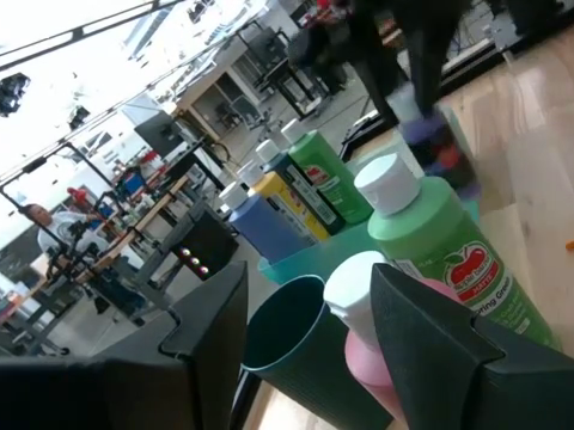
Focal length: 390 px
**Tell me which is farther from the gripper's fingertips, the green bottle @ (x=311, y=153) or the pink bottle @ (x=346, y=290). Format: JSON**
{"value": "green bottle"}

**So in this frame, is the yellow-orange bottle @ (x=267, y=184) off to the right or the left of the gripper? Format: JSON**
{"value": "left"}

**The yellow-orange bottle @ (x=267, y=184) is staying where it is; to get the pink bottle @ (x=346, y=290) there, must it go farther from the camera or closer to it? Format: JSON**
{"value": "farther"}

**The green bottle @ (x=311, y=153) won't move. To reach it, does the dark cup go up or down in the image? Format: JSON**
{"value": "up"}

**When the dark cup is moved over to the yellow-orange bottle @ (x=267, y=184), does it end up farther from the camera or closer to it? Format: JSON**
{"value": "farther"}

